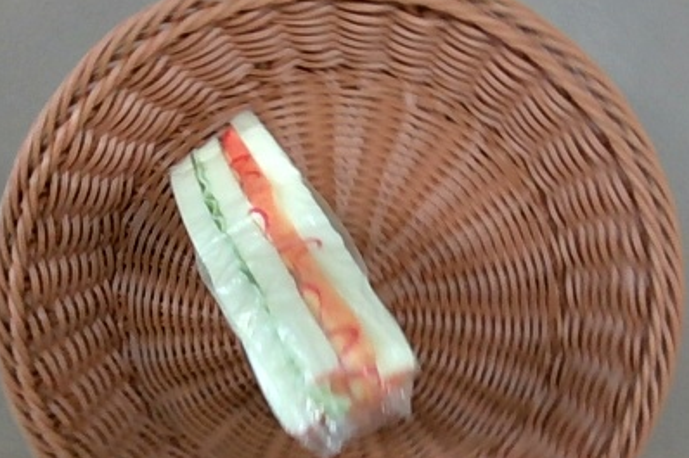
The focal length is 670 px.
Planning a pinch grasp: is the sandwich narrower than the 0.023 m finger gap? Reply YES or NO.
NO
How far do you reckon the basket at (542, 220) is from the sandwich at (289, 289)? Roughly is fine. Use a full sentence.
The actual distance between the basket and the sandwich is close to 0.14 m.
